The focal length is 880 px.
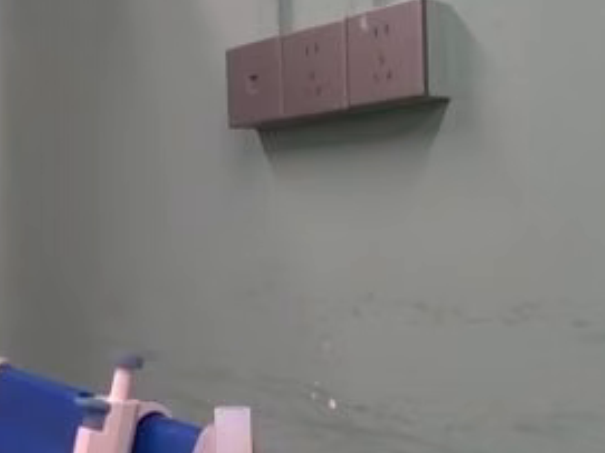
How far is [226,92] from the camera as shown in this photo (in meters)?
1.008

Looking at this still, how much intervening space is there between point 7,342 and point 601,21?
1058 mm

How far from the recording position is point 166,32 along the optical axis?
1.088 metres

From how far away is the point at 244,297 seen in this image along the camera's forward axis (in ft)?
3.242

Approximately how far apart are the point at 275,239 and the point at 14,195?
61.5 cm

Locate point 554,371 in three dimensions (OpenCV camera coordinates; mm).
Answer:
(197, 116, 731)

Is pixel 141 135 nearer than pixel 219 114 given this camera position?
No

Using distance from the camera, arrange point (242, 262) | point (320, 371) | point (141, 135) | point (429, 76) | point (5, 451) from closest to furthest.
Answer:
point (5, 451) → point (429, 76) → point (320, 371) → point (242, 262) → point (141, 135)

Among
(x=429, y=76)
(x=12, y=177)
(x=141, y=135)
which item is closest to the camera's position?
(x=429, y=76)

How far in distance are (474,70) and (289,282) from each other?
297 mm

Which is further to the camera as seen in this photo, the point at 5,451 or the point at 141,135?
the point at 141,135

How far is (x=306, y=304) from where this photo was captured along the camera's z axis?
0.921 meters

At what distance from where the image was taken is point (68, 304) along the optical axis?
126.5cm

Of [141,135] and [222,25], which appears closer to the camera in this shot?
[222,25]

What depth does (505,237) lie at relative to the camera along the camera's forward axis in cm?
76.1

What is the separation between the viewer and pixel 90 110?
1215mm

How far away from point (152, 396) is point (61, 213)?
13.08 inches

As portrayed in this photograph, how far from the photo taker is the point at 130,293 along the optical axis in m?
1.148

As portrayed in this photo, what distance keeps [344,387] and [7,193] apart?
2.520 feet

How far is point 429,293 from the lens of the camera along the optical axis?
815 millimetres

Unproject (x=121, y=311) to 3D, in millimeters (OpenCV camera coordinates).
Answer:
(-244, 114, 1162)

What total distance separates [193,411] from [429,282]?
15.14 inches

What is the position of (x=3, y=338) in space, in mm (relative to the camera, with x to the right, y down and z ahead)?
(-501, 187, 1419)
